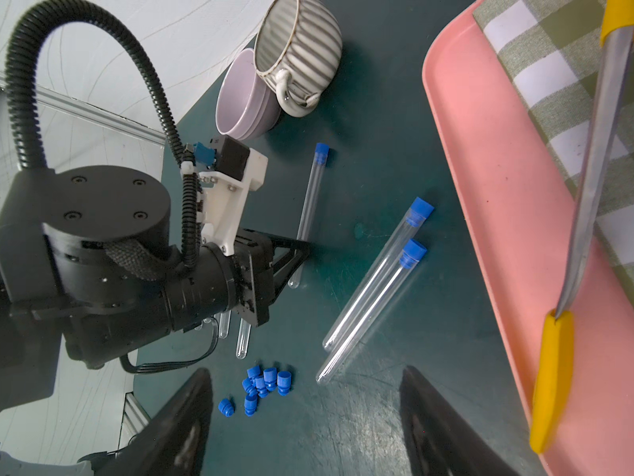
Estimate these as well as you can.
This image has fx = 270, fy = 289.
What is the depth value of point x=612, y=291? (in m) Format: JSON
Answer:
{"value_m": 0.153}
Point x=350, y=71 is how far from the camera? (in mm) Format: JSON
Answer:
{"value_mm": 319}
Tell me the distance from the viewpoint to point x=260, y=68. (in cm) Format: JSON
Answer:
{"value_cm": 31.9}
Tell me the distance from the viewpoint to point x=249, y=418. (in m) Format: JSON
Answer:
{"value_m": 0.345}
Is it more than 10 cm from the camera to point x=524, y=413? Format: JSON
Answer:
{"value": true}
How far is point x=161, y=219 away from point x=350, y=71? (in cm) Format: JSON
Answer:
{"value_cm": 27.8}
